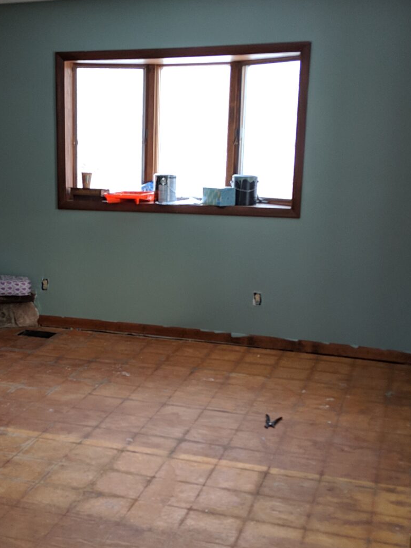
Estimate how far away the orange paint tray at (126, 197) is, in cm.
563.7
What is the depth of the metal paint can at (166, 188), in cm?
555.9
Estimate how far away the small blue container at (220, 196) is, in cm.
537.9
